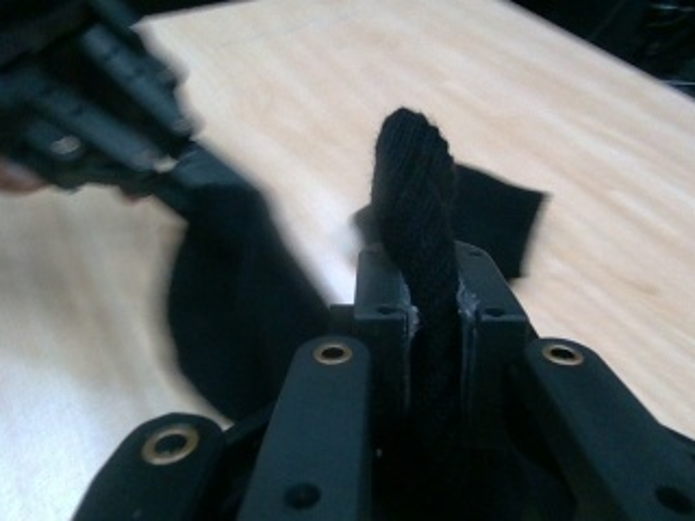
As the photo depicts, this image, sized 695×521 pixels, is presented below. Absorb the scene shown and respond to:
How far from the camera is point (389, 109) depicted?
15.41 inches

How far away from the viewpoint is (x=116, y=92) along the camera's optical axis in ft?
0.579

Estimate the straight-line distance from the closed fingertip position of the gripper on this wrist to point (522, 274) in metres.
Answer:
0.170

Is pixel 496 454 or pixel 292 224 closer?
pixel 496 454

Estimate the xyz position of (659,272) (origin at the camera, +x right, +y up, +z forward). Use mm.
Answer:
(198, -8, 288)

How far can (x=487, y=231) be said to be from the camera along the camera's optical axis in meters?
0.277

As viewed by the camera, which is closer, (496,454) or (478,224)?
(496,454)

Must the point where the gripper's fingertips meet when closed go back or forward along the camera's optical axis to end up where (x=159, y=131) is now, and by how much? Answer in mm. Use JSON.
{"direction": "forward", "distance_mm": 67}

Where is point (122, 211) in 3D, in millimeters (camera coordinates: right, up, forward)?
(-138, 30, 299)

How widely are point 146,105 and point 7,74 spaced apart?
41mm

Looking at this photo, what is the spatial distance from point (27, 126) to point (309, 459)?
151mm

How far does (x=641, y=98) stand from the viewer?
16.96 inches

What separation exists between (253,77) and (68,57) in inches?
10.05

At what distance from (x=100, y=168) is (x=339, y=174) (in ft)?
0.623

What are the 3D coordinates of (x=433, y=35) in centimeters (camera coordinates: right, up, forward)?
(9.0, 23.5, 48.7)

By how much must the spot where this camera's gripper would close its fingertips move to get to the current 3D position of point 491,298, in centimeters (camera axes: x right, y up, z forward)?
(1.0, 0.0, -3.2)

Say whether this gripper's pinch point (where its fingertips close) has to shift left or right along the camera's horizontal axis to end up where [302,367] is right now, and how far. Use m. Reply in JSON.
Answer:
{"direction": "left", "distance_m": 0.021}

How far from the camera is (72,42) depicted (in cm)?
17.1

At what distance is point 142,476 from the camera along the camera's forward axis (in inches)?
2.12

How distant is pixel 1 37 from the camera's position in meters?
0.153

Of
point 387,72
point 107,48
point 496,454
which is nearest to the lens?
point 496,454

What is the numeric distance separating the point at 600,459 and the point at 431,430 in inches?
1.36

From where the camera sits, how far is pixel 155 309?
0.252 metres

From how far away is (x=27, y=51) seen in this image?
6.30 inches

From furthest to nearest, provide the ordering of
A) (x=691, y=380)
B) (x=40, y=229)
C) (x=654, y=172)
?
(x=654, y=172) > (x=40, y=229) > (x=691, y=380)

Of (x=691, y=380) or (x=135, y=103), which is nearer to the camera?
(x=135, y=103)

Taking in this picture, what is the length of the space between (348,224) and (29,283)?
17.9 centimetres
